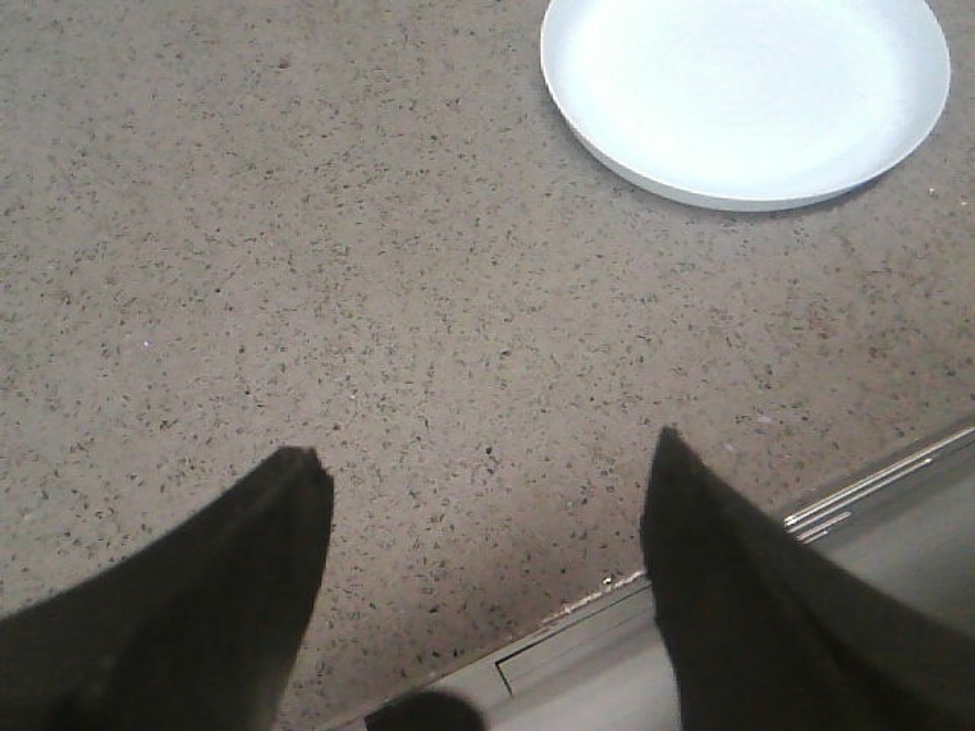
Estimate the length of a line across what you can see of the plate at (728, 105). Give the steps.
True span ≈ 16.5 cm
Edge pixels: (558, 105), (943, 105)
Span in pixels = 943 − 558 = 385 px
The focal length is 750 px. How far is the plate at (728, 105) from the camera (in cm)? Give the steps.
Distance = focal length × true span ÷ span in pixels = 750 × 16.5 ÷ 385 = 32.1 cm
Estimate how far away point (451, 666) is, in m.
0.247
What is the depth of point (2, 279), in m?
0.331
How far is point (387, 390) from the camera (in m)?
0.295
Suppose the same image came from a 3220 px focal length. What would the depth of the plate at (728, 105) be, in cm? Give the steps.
Distance = focal length × true span ÷ span in pixels = 3220 × 16.5 ÷ 385 = 138.0 cm
